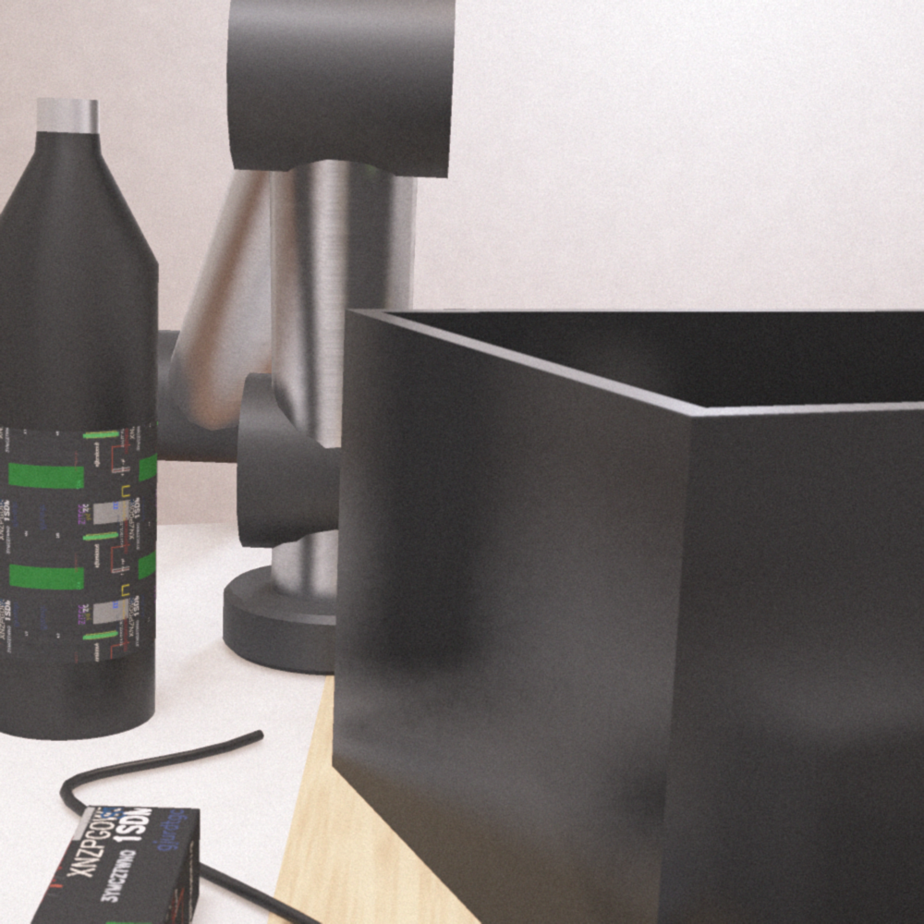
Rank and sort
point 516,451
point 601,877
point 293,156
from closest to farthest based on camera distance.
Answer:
point 601,877, point 516,451, point 293,156

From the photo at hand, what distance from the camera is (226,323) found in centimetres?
107.8

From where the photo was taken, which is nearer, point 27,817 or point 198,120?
point 27,817

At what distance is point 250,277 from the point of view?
3.308 ft

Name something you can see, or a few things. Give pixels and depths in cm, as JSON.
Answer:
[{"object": "bottle", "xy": [76, 443], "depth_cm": 79.3}]

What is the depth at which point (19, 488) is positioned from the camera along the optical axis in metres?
0.798

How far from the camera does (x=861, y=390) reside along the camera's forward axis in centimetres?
86.8

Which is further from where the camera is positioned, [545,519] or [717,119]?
[717,119]

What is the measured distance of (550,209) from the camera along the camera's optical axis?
415.8cm

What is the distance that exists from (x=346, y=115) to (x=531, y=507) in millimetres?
305

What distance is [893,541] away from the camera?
52.8 cm

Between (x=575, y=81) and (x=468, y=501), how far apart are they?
3.595 metres

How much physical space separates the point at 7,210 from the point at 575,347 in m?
0.280

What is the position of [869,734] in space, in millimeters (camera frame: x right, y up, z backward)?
(132, -88, -539)

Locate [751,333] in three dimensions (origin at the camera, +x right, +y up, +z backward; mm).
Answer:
(146, 65, -834)

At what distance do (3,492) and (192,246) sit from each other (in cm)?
356.8

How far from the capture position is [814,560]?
516mm

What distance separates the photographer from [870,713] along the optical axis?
537 mm
